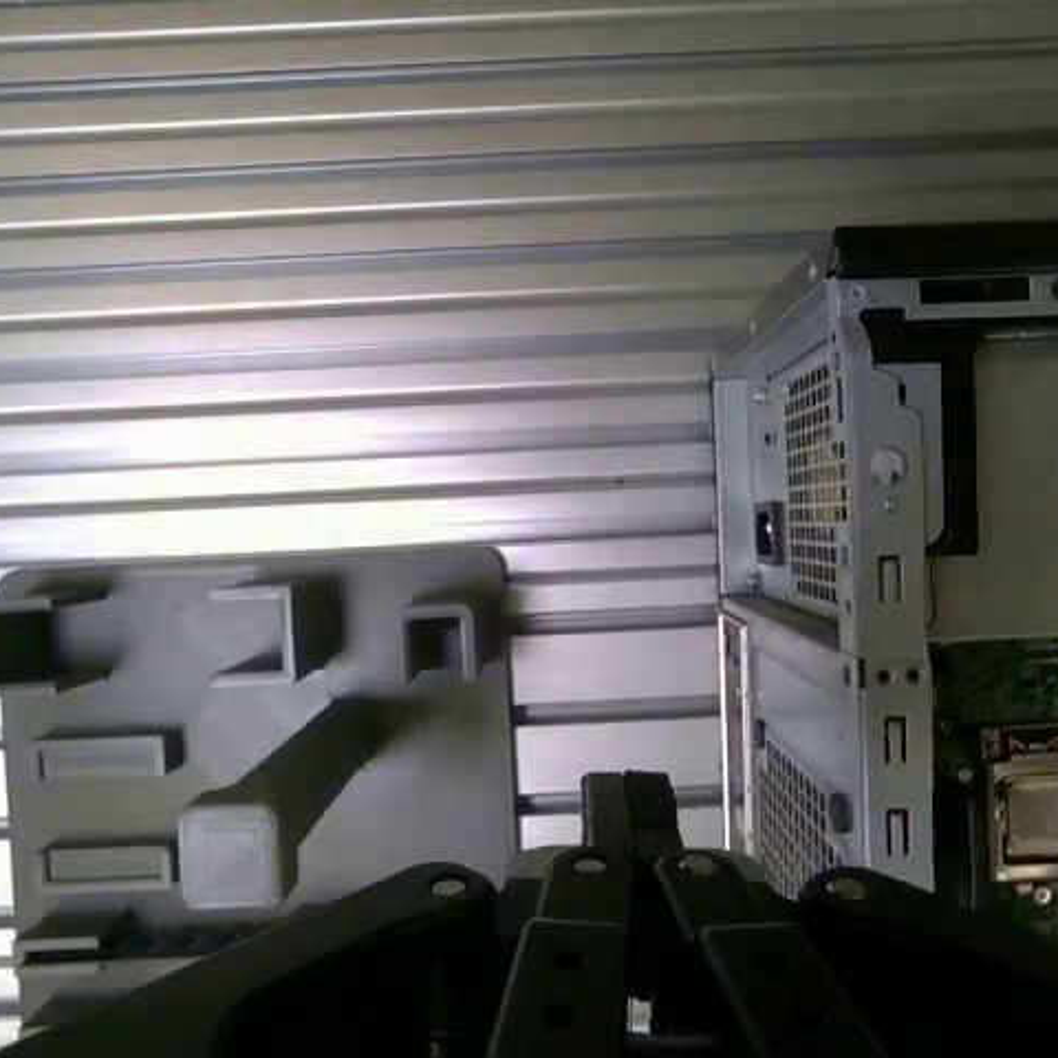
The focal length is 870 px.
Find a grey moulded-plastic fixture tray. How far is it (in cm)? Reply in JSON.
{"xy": [241, 739], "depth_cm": 36.9}
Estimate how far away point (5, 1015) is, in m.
0.380
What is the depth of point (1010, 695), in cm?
36.5
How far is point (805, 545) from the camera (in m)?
0.291
